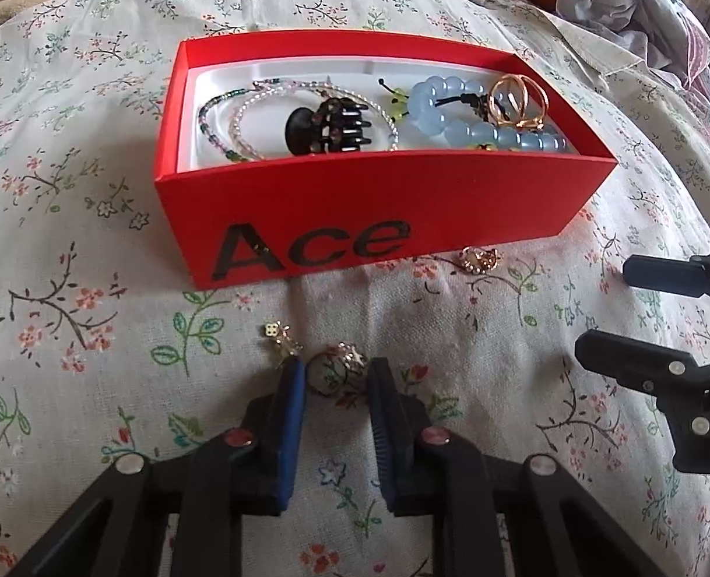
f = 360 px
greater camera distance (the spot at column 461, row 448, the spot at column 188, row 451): the spot at column 188, row 451
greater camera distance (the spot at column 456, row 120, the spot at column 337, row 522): the spot at column 456, row 120
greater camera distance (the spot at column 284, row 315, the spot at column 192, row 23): the spot at column 192, row 23
